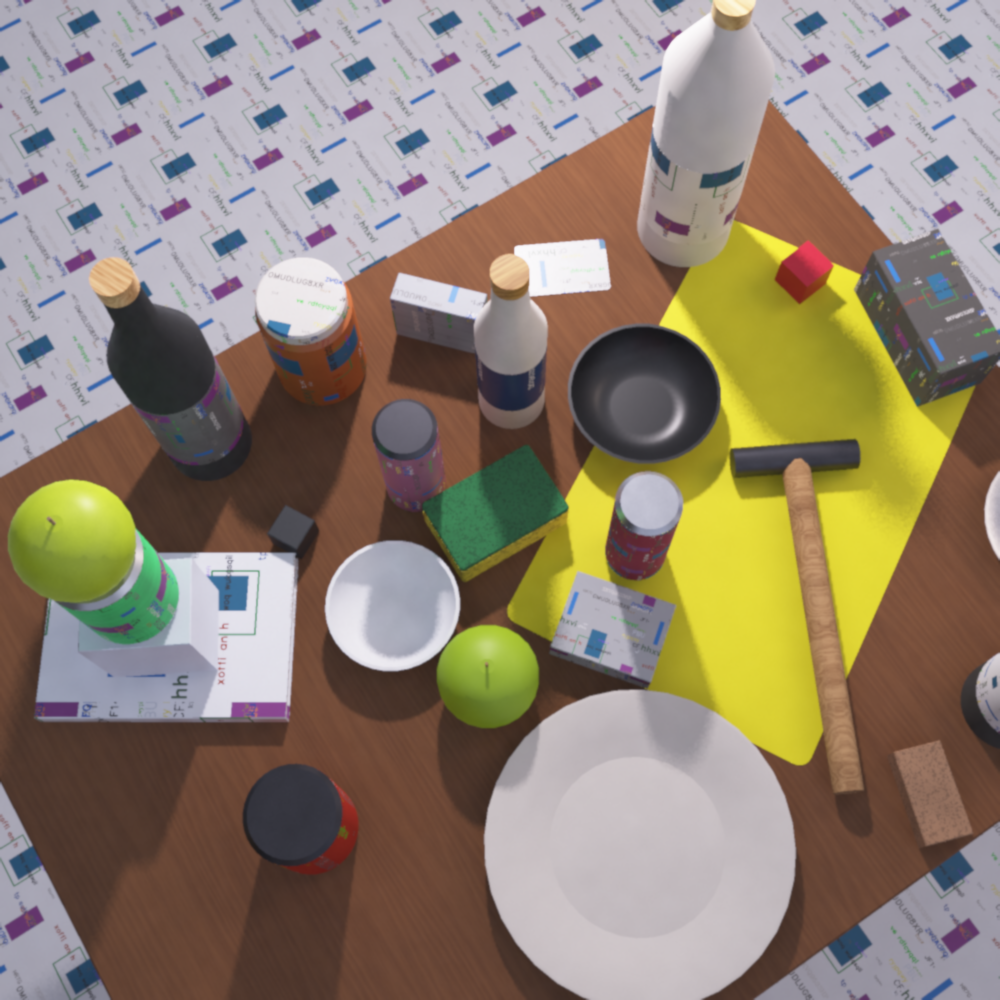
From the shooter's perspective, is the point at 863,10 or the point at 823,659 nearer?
the point at 823,659

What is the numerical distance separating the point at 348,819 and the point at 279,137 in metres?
1.532

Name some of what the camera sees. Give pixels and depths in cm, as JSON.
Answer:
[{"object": "card", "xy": [566, 267], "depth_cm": 122.0}, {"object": "jar", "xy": [311, 331], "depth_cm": 105.2}]

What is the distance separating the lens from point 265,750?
107.3 cm

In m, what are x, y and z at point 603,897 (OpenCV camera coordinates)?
(0.082, 0.317, 1.027)

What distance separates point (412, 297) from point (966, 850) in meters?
1.200

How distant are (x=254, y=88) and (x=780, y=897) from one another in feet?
5.714

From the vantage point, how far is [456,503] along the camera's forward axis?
1.101 metres

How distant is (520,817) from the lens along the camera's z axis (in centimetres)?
104.0

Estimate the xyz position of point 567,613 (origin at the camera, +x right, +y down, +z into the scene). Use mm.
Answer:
(57, 95, 1079)

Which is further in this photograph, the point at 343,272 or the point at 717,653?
the point at 343,272

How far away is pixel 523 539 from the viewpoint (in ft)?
3.616

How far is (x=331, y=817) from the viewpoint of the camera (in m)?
0.947

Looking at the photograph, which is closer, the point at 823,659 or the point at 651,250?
the point at 823,659

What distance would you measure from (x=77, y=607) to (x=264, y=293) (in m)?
0.317

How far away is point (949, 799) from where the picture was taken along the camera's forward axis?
1032mm

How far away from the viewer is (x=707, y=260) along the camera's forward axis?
1.218 m

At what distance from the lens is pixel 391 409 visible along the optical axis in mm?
1029
